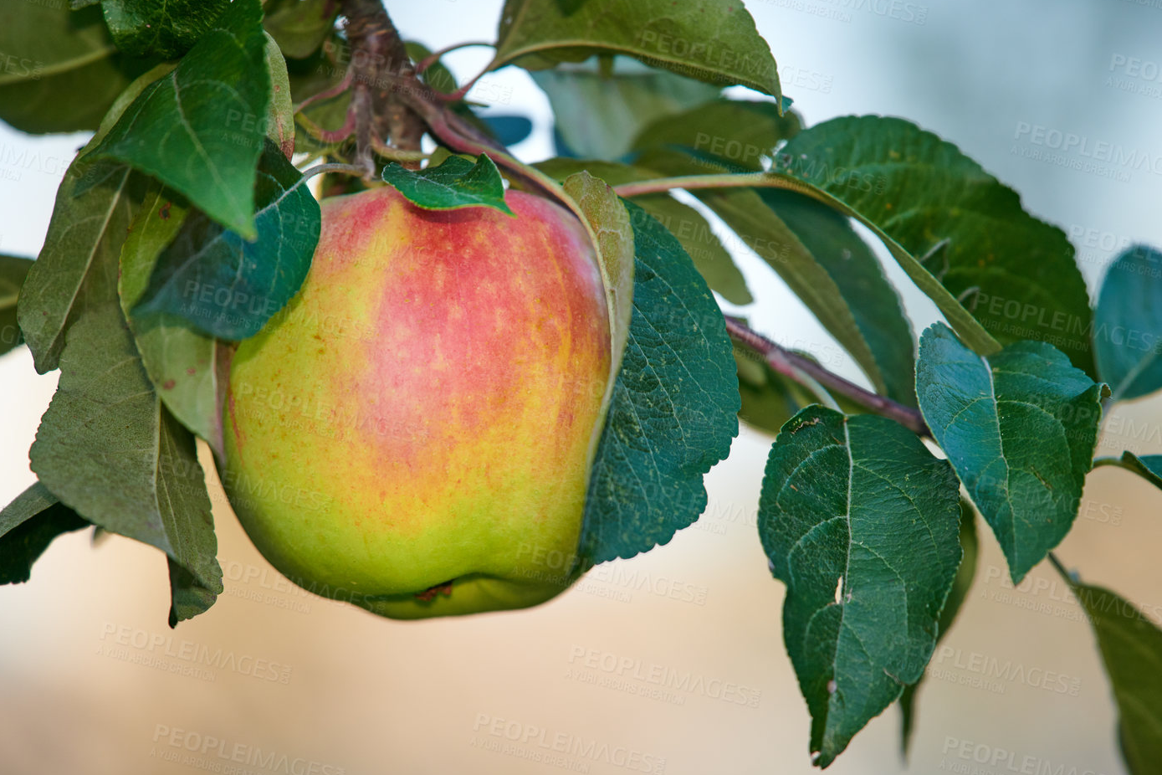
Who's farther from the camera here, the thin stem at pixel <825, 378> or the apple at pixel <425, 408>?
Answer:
thin stem
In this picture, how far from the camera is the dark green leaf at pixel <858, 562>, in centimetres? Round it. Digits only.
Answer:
24
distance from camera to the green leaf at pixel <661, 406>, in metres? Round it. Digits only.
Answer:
0.23
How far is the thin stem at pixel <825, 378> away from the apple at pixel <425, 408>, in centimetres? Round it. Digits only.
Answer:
10
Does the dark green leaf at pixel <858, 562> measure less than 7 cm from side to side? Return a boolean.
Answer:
true
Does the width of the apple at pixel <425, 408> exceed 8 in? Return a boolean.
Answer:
false
